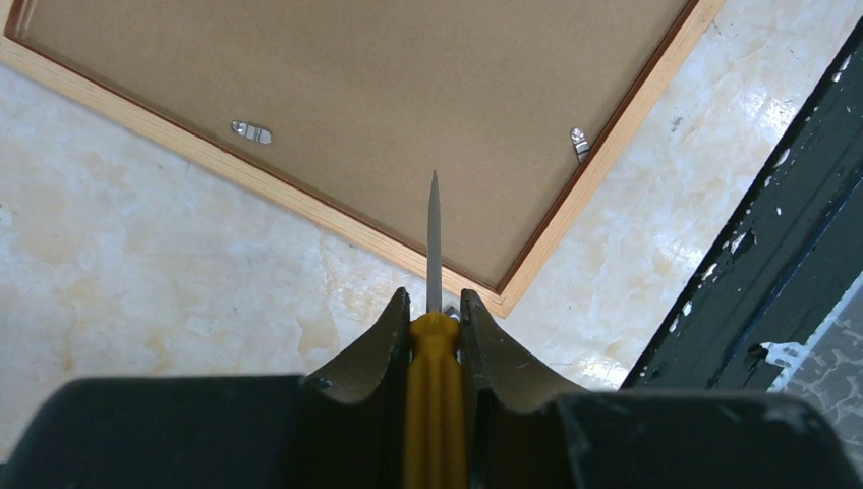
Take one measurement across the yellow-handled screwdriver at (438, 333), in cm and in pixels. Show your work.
True size: about 1.2 cm
Endpoints: (410, 333), (459, 333)
Size in the image = 459 - 410 = 49 px
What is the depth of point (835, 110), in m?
0.299
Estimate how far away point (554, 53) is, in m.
0.261
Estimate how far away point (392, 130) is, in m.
0.265
